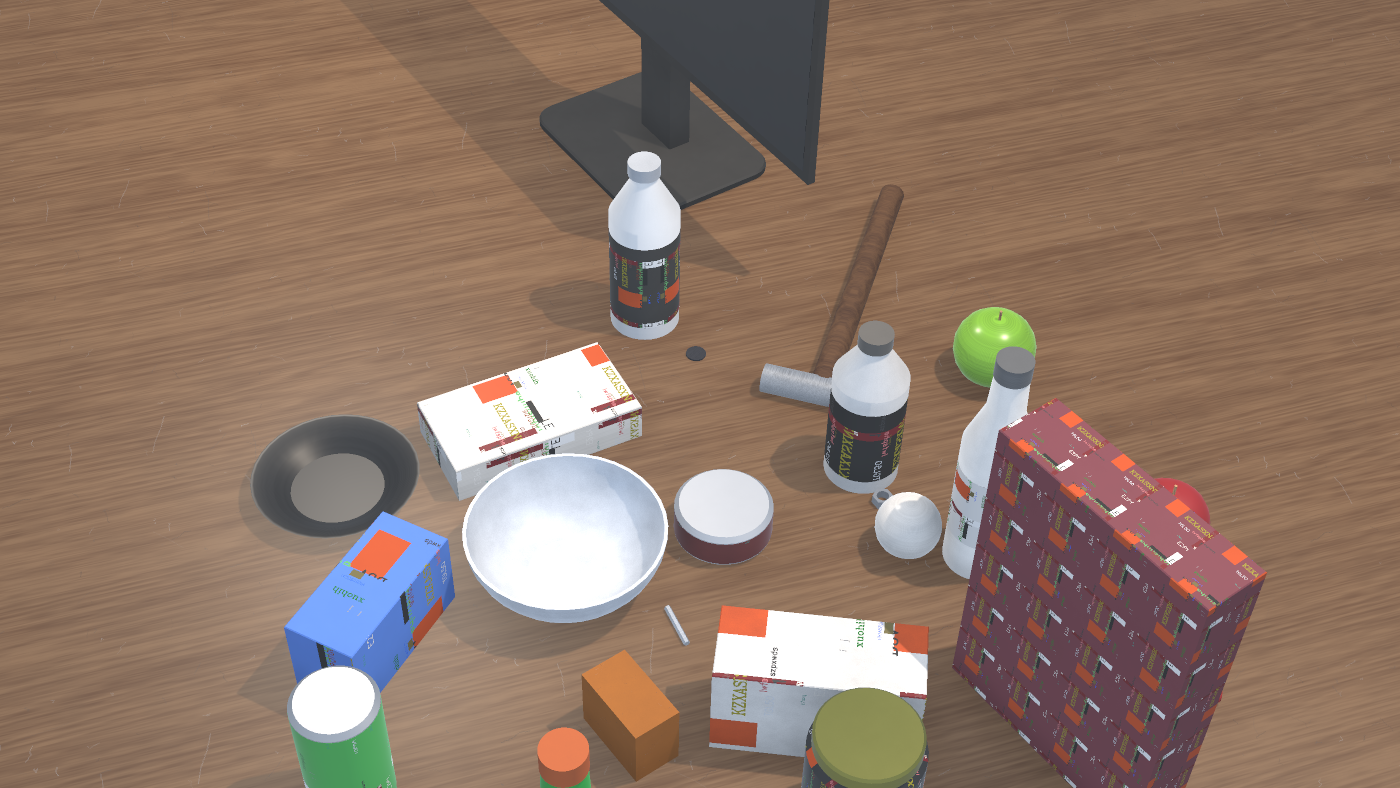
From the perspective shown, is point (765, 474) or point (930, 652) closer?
point (930, 652)

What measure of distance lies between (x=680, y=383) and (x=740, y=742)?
1.335 feet

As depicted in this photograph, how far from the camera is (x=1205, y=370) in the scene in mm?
1711

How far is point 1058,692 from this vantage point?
134.2cm

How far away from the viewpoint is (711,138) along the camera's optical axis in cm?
193.5

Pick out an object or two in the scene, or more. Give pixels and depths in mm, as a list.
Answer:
- can (340, 730): 1263 mm
- box (529, 417): 1596 mm

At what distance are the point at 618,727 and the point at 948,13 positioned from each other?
110.1 cm

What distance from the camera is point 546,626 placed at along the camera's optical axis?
1482 mm

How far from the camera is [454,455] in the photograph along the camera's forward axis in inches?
61.49

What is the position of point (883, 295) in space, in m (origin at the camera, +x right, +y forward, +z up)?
(0.181, 1.777, 0.097)

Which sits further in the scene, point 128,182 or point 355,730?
point 128,182

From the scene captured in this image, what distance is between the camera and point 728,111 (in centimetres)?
175.9

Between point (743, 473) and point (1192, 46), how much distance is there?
2.918ft

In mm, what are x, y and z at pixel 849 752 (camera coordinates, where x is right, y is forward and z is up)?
(105, 1267, -252)

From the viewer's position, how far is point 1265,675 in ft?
4.79

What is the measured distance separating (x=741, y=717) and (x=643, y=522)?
0.730 feet

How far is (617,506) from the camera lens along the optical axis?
5.068 feet

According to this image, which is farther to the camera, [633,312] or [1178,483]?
[633,312]
